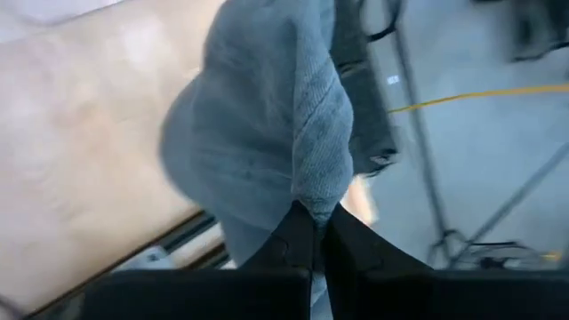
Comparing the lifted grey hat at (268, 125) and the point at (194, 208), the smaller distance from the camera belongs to the lifted grey hat at (268, 125).
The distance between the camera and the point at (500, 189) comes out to 2420 mm.
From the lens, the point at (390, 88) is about 1633 mm away.
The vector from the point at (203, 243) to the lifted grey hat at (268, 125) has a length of 287 mm.
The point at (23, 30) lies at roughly 260 mm from the camera.
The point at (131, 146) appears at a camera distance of 317 mm.
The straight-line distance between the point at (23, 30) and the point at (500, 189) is 3006 mm.
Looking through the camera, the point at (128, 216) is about 326 mm away.
